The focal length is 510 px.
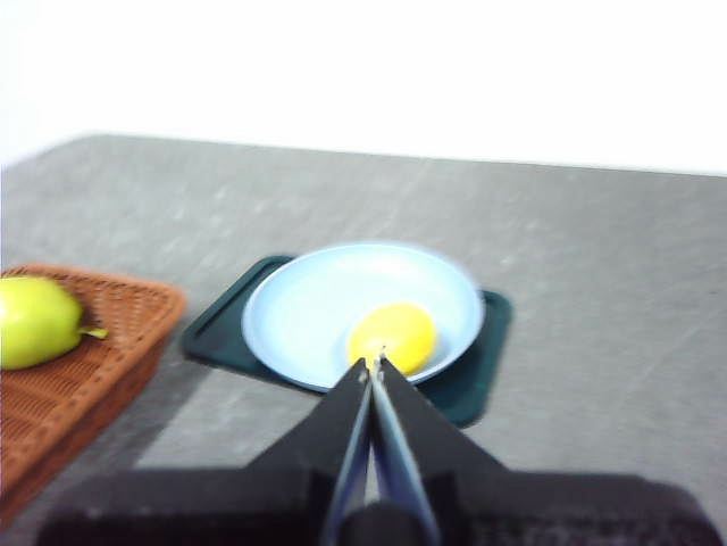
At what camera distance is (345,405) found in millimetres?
101

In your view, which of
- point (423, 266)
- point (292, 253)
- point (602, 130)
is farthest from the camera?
point (602, 130)

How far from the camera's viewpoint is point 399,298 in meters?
0.47

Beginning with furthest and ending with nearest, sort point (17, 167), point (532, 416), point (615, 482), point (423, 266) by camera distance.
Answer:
1. point (17, 167)
2. point (423, 266)
3. point (532, 416)
4. point (615, 482)

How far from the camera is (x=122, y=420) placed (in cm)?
38.0

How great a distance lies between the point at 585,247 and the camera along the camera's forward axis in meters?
0.54

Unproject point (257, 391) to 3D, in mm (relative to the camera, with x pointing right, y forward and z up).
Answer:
(-89, 397, -93)

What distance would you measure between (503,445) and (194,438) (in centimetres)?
21.4

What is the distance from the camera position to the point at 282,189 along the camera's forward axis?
70.6 cm

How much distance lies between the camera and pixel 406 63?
721 mm

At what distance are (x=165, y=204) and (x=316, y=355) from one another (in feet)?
1.29

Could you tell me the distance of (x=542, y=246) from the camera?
21.55 inches

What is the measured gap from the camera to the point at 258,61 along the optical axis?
31.27 inches

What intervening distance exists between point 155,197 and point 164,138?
266 mm

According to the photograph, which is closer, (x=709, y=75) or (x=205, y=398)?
(x=205, y=398)

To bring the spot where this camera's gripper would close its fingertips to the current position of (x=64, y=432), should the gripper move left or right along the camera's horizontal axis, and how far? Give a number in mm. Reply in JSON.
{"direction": "left", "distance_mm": 187}

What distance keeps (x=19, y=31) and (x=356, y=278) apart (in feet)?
2.83

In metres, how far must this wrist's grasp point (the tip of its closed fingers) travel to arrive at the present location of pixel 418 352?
0.24

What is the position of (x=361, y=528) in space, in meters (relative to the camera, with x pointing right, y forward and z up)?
(-0.002, 0.074, -0.037)

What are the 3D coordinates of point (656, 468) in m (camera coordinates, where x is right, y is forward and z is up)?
(0.177, 0.322, -0.123)

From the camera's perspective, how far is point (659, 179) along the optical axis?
66.2 centimetres

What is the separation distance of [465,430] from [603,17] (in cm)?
53.3

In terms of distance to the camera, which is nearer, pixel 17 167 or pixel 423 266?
pixel 423 266

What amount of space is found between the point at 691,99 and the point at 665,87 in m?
0.04

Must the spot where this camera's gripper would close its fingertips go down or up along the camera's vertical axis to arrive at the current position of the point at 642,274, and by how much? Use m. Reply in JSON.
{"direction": "up", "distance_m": 0.027}

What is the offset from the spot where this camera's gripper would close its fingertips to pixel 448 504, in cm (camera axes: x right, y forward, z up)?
(0.8, -6.2, 0.2)

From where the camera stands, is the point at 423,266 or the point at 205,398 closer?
the point at 205,398
